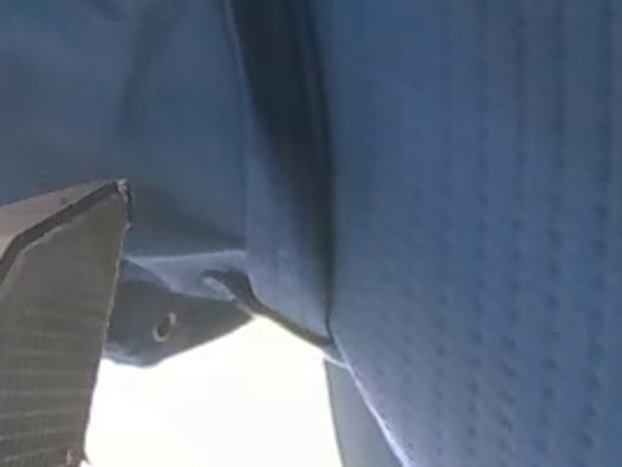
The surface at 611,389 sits 0.100 metres from the camera.
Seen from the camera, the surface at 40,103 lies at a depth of 0.175 metres.
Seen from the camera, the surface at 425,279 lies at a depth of 0.142 metres.
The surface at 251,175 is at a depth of 0.171 metres.
